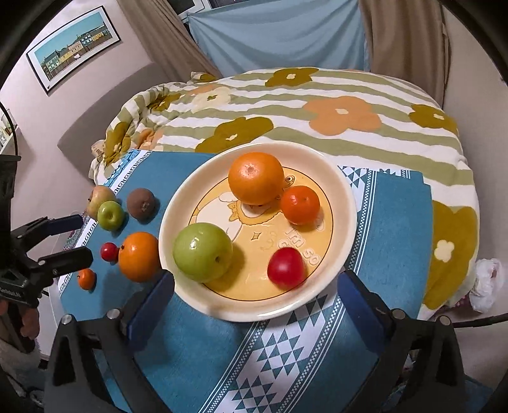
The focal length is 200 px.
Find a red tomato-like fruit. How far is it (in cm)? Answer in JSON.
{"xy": [286, 266], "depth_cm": 14.4}
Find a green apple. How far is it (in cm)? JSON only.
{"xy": [202, 247], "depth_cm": 14.9}
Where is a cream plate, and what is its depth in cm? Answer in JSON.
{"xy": [244, 294], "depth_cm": 16.6}
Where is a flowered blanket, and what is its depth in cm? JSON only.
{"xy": [371, 121], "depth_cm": 50.7}
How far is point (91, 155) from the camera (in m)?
0.955
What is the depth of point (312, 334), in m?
0.137
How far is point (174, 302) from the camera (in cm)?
18.6
